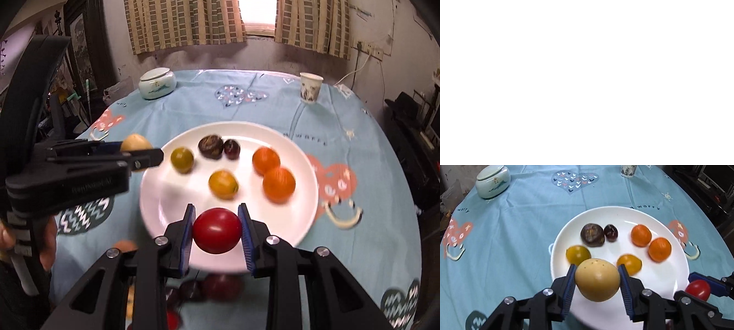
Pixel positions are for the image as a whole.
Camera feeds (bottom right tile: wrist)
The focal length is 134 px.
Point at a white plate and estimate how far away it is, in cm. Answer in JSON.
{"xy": [658, 280], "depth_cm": 22.2}
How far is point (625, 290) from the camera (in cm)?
8.8
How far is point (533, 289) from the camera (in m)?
0.190
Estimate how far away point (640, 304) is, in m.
0.070
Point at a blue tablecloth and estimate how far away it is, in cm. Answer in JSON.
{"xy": [514, 225], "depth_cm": 26.9}
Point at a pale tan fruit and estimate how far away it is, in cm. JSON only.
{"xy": [597, 280], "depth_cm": 9.2}
